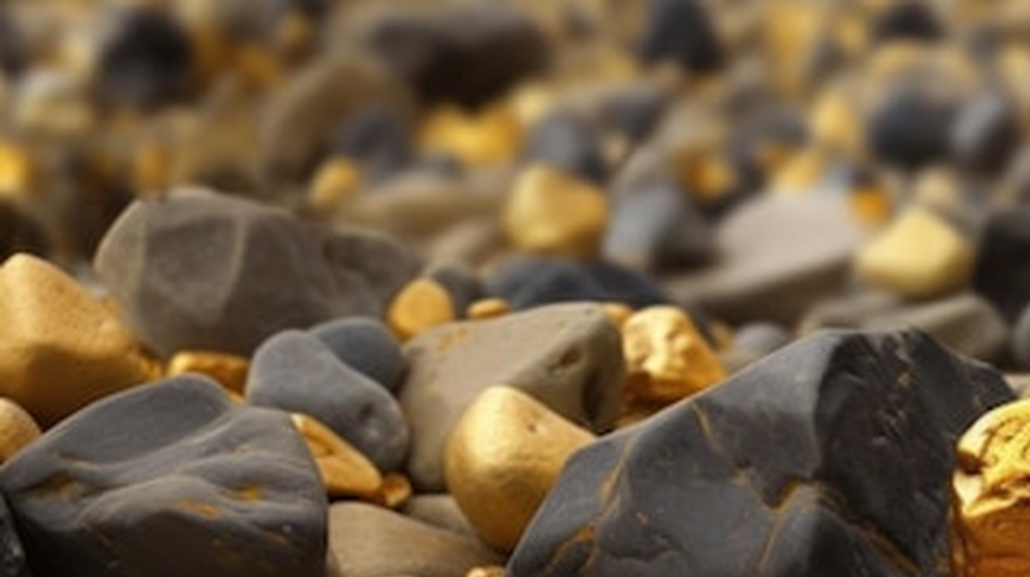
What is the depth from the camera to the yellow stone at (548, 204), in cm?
106.7
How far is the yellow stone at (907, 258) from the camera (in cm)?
97.4
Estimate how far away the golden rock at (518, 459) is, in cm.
69.3
